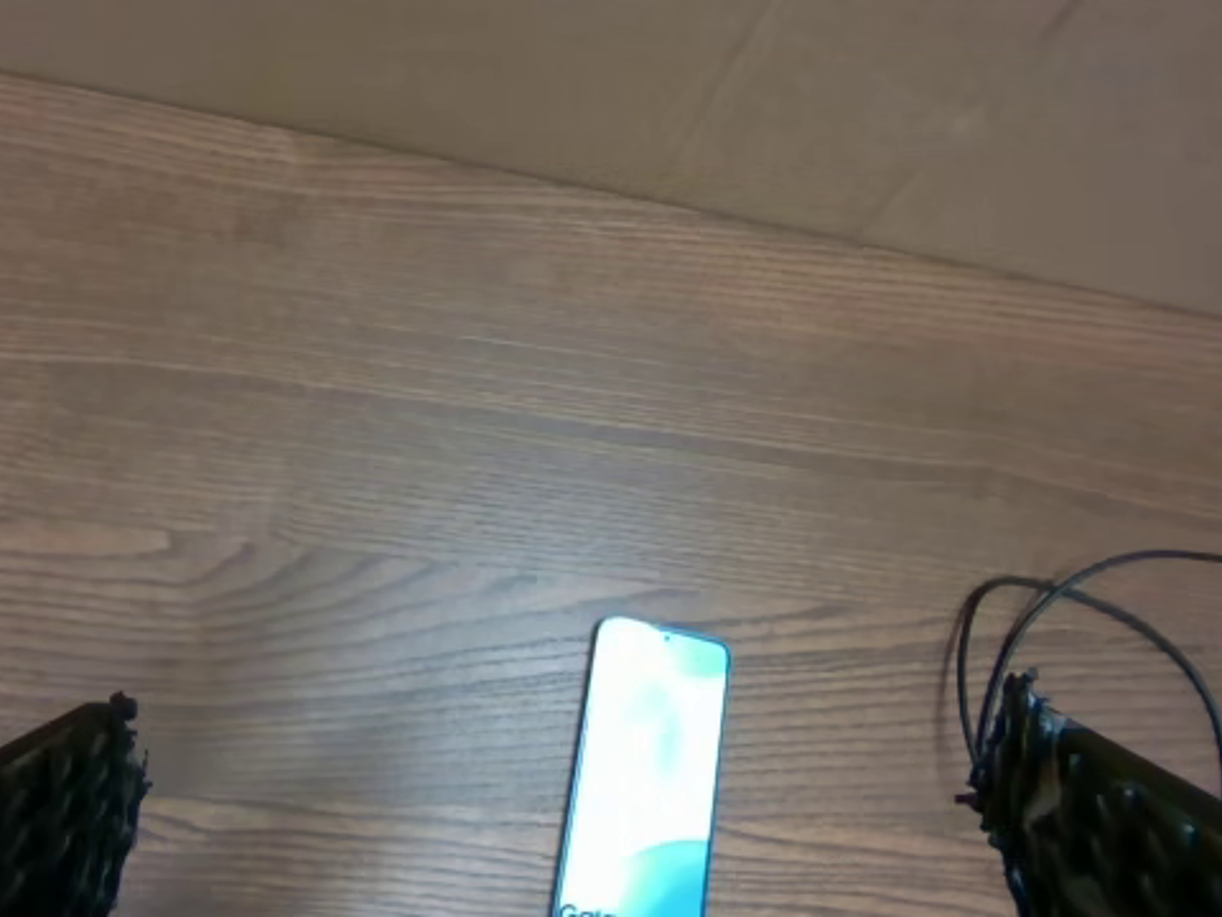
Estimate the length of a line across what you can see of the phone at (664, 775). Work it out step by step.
True span ≈ 7.5 cm
Edge pixels: (575, 765), (717, 782)
Span in pixels = √((717 - 575)² + (782 - 765)²) = 143 px
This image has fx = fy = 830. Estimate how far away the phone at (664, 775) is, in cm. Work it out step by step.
Depth = focal length · true span / span in pixels = 830 · 7.5 / 143 = 43.5 cm
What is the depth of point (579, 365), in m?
0.495
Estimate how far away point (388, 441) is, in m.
0.453
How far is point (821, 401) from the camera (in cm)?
52.6
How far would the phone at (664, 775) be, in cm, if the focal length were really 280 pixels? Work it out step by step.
Depth = focal length · true span / span in pixels = 280 · 7.5 / 143 = 14.7 cm
